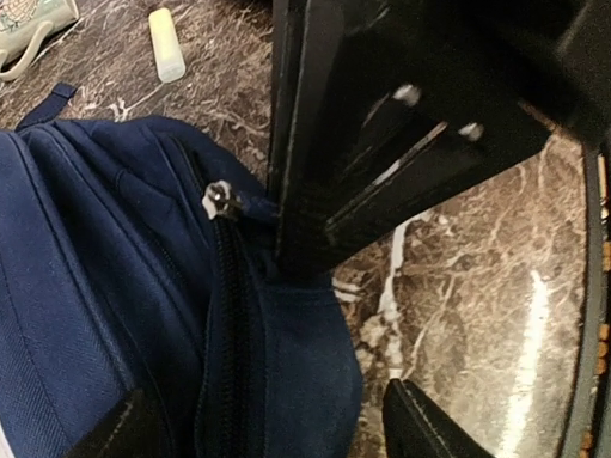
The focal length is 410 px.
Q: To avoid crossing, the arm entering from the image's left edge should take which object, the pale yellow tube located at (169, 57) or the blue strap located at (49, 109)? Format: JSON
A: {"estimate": "the blue strap"}
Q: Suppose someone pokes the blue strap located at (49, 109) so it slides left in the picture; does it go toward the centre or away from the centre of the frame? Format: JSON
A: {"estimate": "away from the centre"}
